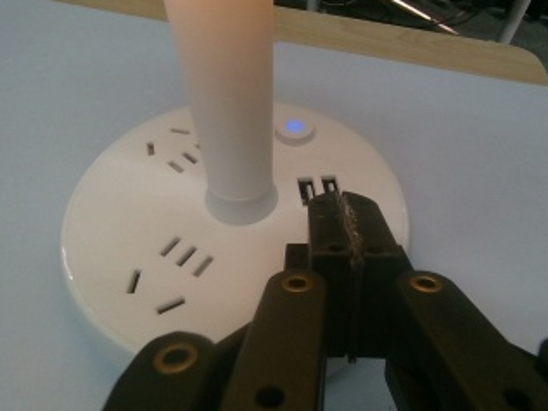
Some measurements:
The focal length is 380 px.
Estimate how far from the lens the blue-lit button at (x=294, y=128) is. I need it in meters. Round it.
0.15 m
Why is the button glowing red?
It's glowing blue, not red.
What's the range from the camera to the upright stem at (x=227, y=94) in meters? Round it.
0.09 m
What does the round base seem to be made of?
Smooth, glossy plastic
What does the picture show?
A black gripper reaches over a round white power-outlet base with an upright stem, USB ports and a lit blue button, on a pale table.
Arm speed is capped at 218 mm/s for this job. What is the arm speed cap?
218 mm/s
